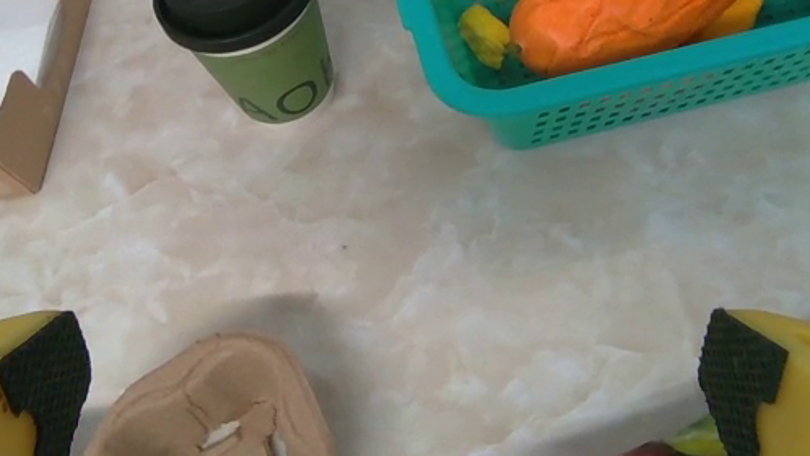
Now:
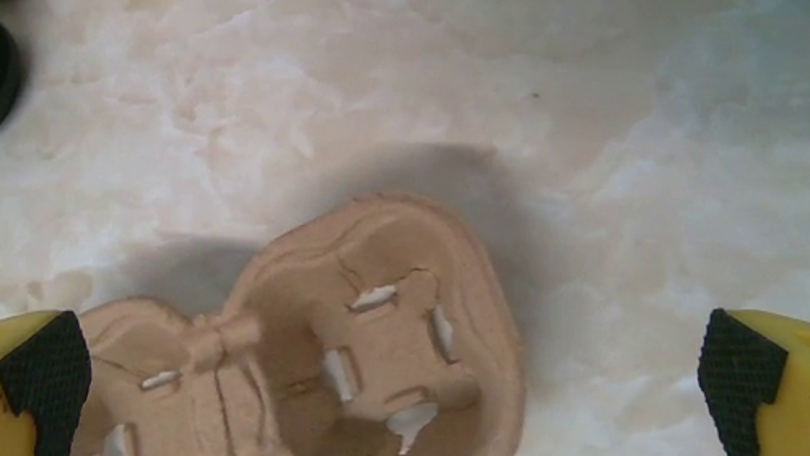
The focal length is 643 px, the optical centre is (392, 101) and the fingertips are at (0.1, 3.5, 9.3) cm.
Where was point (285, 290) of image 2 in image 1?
[141, 435]
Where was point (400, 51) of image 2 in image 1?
[238, 225]
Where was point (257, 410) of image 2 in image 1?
out of view
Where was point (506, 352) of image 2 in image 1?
[319, 443]
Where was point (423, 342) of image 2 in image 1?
out of view
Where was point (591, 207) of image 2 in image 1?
[391, 328]
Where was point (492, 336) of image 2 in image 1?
[308, 432]
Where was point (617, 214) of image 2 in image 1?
[410, 330]
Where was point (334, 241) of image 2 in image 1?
[181, 380]
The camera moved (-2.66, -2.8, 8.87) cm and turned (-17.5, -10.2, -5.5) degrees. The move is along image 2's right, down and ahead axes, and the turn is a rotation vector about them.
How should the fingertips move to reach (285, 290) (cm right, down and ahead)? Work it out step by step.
In image 1: (141, 435)
Lens distortion: small
Corrected for the turn = (141, 435) rotated by (17.5, 10.2, 5.5) degrees = (265, 187)
Parallax in y = 187 − 290 = -103 px
Pixels from centre = 187 − 101 = 86 px
Depth = (focal length × move down − pixels from centre × move ahead) / parallax = (643 × (-2.8) − 86 × 8.87) / (-103) = (-1800.4 − 762.82) / (-103) = -2563.22 / (-103) = 24.9 cm
Right of the camera = (x − centre x) × depth / focal length = (285 − 392) × 24.9 / 643 = -4.1 cm
Down from the camera = (y − centre y) × depth / focal length = (290 − 101) × 24.9 / 643 = 7.3 cm
Offset = (right, down, depth) − fingertips = (-4.1, 7.3, 24.9) − (0.1, 3.5, 9.3) = (-4.2, 3.8, 15.6) cm
Would closing now pinch that exact spot? no
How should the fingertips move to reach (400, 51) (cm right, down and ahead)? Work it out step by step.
In image 1: (238, 225)
Lens distortion: small
Corrected for the turn = (238, 225) rotated by (17.5, 10.2, 5.5) degrees = (355, 17)
Parallax in x = 355 − 400 = -45 px
Pixels from centre = 355 − 392 = -37 px
Depth = (focal length × move right − pixels from centre × move ahead) / parallax = (643 × (-2.66) − (-37) × 8.87) / (-45) = (-1710.38 − (-328.19)) / (-45) = -1382.19 / (-45) = 30.7 cm
Right of the camera = (x − centre x) × depth / focal length = (400 − 392) × 30.7 / 643 = 0.4 cm
Down from the camera = (y − centre y) × depth / focal length = (51 − 101) × 30.7 / 643 = -2.4 cm
Offset = (right, down, depth) − fingertips = (0.4, -2.4, 30.7) − (0.1, 3.5, 9.3) = (0.3, -5.9, 21.4) cm
Would closing now pinch that exact spot? no
